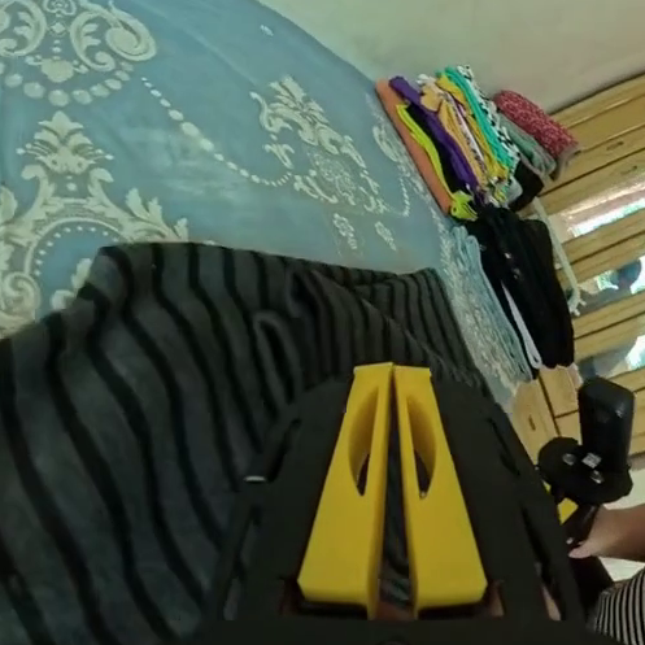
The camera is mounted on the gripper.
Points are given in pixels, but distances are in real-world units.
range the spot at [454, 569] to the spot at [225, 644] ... 4.4 centimetres
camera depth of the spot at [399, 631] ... 4.3 centimetres
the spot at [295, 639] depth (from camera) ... 4.4 centimetres
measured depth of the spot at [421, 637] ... 4.1 centimetres
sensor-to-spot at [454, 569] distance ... 5.6 centimetres
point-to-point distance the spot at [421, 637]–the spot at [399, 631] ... 0.4 centimetres
